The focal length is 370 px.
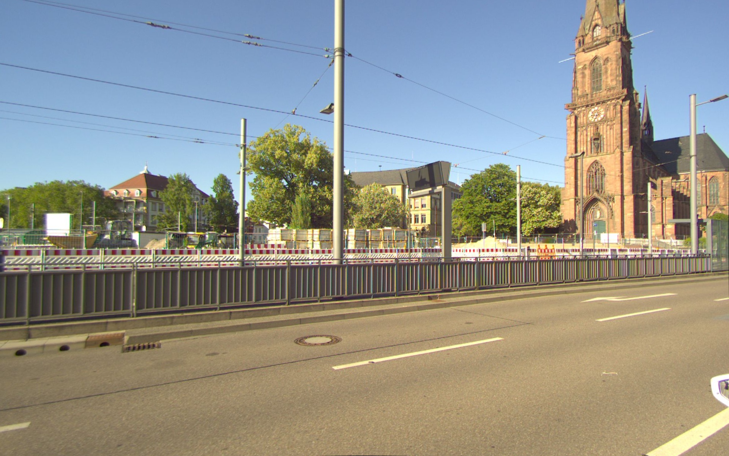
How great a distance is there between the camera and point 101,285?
644 cm

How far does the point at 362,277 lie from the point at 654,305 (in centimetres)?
722

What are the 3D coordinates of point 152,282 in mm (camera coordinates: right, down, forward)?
(-3926, 907, 6835)

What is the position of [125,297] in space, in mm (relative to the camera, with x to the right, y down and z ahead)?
(-4285, 1132, 6621)

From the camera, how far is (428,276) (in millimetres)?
10091

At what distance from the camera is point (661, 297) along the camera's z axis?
34.4 feet

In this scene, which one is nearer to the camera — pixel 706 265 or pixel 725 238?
pixel 706 265

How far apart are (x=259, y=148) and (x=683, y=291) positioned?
5853 centimetres

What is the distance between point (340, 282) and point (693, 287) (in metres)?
13.2

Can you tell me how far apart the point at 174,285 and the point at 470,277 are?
767 centimetres

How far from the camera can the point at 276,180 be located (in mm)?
58224

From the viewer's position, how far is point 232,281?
7513 mm

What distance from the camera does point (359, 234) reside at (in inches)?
1047

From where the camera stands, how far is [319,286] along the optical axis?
8.53 meters

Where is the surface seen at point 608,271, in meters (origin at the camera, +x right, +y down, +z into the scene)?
(9.56, 1.57, 14.82)

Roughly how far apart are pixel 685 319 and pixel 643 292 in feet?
16.3

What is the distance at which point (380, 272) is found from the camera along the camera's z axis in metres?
9.30

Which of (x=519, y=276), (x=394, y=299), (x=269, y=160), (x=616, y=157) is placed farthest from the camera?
(x=616, y=157)

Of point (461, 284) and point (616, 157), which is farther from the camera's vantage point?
point (616, 157)

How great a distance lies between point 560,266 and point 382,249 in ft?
46.4

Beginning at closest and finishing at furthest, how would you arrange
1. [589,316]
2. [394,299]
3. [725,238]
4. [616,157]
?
[589,316]
[394,299]
[725,238]
[616,157]

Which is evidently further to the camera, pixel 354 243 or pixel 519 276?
pixel 354 243

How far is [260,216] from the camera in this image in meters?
66.1
